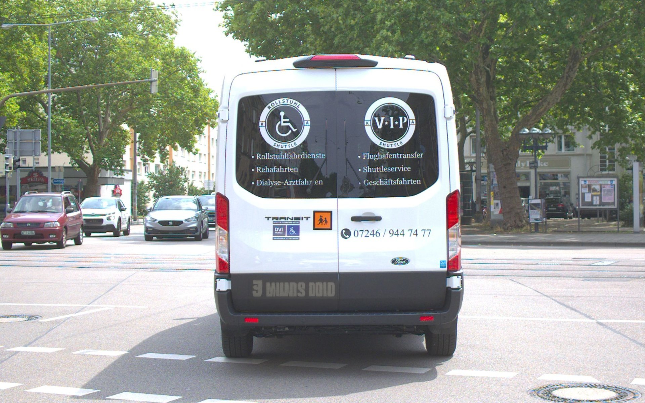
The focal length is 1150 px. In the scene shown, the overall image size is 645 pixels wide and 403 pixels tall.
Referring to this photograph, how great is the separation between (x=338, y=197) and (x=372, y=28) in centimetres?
3053

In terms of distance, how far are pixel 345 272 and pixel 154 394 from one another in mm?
1657

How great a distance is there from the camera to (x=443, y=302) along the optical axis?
8603 mm

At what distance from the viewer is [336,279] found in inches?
335

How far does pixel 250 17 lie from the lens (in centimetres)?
4238

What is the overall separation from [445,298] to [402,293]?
32 centimetres

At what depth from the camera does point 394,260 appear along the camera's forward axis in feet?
28.0

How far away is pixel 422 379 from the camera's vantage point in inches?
353

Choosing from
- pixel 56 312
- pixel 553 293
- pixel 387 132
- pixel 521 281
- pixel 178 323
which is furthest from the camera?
pixel 521 281

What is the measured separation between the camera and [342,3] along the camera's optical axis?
40.4m

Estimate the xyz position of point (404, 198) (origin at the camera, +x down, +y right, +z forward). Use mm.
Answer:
(9, 632, 8648)

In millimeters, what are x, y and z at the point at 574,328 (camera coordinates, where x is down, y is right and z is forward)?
(1337, 2614, 11829)

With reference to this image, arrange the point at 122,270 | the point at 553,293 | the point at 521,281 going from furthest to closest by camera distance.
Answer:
the point at 122,270 > the point at 521,281 > the point at 553,293

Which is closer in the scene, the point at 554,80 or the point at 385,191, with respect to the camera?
the point at 385,191

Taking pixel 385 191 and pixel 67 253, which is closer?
pixel 385 191

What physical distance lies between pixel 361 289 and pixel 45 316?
251 inches

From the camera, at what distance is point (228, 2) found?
43868 mm

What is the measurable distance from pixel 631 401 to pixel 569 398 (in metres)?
0.43

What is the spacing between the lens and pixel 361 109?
860 cm

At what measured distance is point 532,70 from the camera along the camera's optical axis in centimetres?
5055

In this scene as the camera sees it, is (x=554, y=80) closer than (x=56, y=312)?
No

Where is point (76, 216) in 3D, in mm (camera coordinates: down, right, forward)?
(502, -6461, 30450)

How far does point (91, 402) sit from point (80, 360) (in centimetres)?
212
